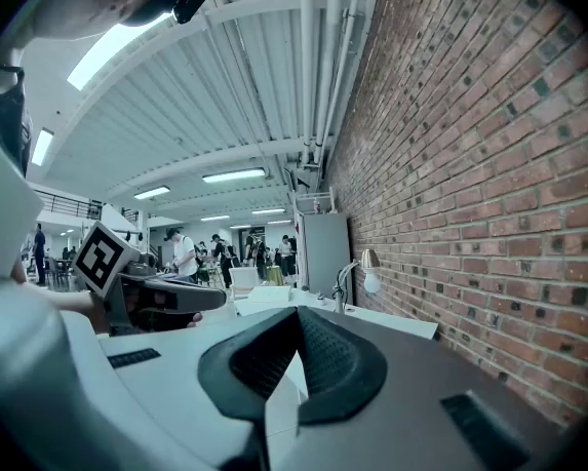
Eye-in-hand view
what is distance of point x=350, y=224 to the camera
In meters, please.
about 1.8 meters
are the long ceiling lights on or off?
switched on
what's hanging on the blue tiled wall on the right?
The wall on the right is reddish brick, not blue tile, and nothing is plainly hanging on it.
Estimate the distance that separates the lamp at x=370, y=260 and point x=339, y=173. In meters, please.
about 1.8 meters
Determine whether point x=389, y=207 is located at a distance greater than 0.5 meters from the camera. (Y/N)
Y
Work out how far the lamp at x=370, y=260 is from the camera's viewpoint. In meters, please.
about 0.4 meters
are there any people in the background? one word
Yes
